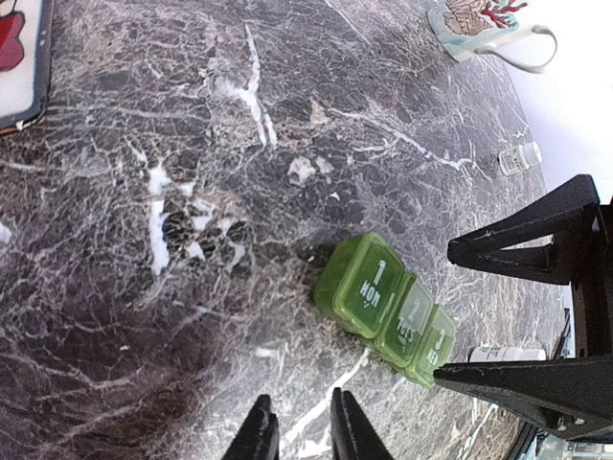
**Question:** Approach-axis distance from fingertips to the lid at (x=365, y=294), please.
a: 1.7 cm
b: 4.5 cm
c: 2.7 cm
**Answer:** b

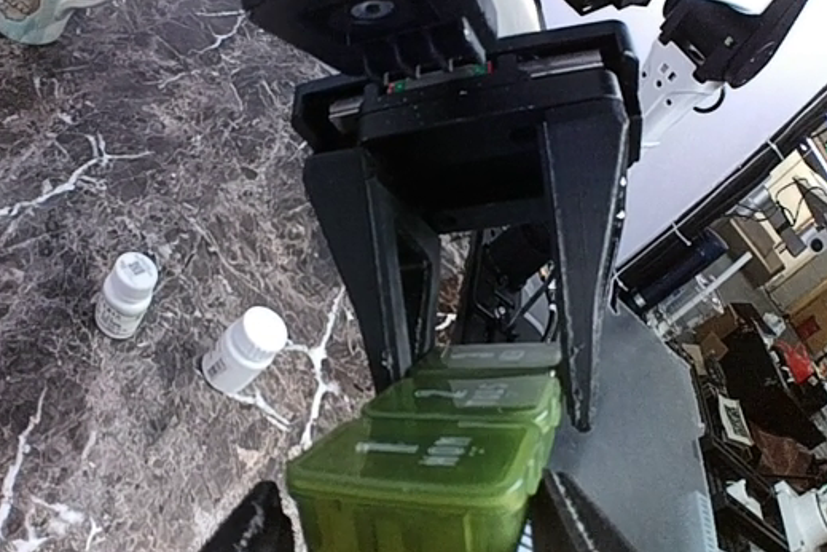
**Question:** Approach-axis distance from fingertips to the small white bottle at (x=129, y=286), please.
a: 29.1 cm
b: 9.2 cm
c: 16.3 cm
**Answer:** c

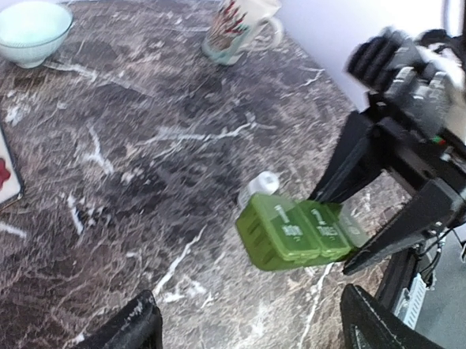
**Question:** Approach-axis distance from fingertips to the small white bottle, please.
a: 19.6 cm
b: 13.1 cm
c: 5.8 cm
d: 8.7 cm
**Answer:** a

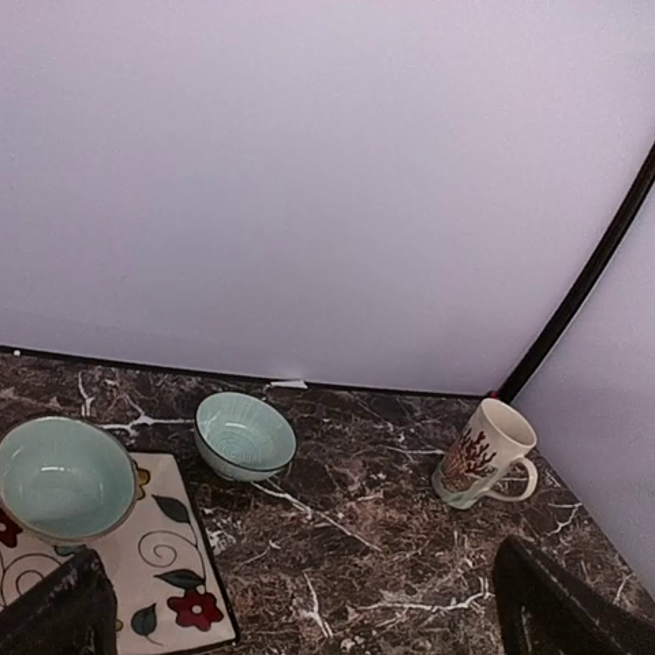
**Question:** Approach-axis distance from fingertips to the flowered square plate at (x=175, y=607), please.
a: 6.6 cm
b: 14.2 cm
c: 30.5 cm
d: 3.1 cm
**Answer:** b

